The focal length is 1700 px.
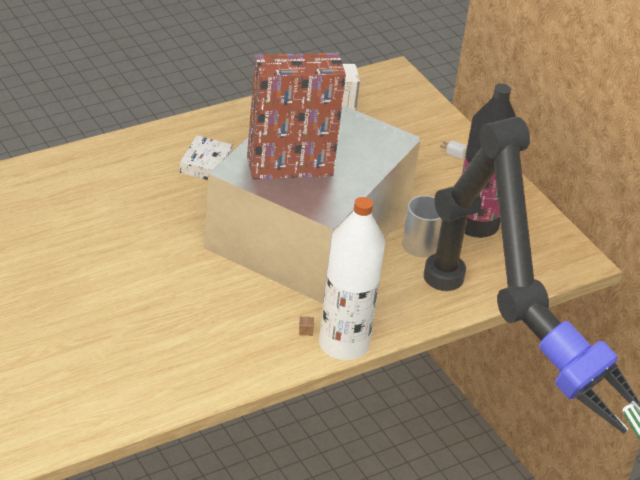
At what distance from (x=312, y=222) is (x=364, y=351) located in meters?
0.24

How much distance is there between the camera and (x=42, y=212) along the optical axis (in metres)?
3.12

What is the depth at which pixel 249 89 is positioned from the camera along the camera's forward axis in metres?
5.01

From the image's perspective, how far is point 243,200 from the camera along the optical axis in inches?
116.52

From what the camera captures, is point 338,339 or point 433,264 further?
point 433,264

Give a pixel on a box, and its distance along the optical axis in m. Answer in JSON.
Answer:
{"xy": [203, 156], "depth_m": 3.240}

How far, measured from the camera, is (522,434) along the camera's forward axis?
3.93 metres

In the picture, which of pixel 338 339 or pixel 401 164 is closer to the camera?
pixel 338 339

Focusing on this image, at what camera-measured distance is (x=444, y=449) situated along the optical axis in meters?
3.98

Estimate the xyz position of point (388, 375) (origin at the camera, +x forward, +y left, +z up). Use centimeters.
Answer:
(414.7, -16.7, -33.1)

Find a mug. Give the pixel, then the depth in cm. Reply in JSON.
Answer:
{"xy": [421, 227], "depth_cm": 307.1}

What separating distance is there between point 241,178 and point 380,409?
4.054 ft

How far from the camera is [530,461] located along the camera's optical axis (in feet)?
12.90

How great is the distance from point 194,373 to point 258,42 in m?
2.51

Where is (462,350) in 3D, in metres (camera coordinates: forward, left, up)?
(4.069, -0.342, -0.265)

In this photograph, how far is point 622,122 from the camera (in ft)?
10.78

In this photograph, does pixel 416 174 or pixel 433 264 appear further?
pixel 416 174

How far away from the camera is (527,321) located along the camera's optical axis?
8.775ft

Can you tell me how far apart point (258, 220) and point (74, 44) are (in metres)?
2.29
